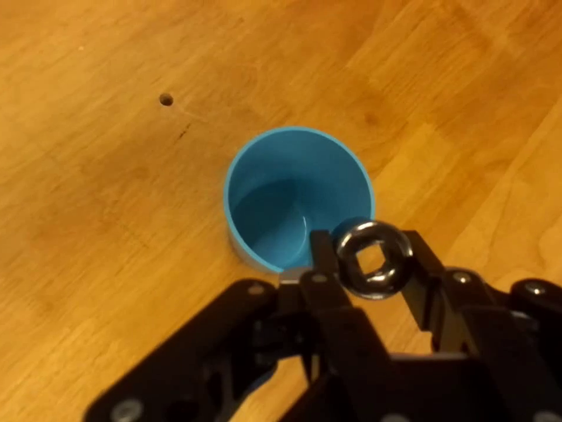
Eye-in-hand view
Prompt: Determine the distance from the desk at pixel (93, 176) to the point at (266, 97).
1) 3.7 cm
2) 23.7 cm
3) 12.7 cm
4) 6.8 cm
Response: 3) 12.7 cm

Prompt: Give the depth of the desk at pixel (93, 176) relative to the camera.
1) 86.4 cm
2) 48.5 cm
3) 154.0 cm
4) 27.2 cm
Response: 4) 27.2 cm

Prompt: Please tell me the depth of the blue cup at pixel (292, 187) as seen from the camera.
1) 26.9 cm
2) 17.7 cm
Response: 1) 26.9 cm

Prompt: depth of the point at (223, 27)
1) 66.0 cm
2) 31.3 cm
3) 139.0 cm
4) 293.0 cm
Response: 2) 31.3 cm

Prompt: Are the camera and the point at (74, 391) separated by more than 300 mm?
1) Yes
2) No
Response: 2) No

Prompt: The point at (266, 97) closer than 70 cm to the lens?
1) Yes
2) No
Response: 1) Yes

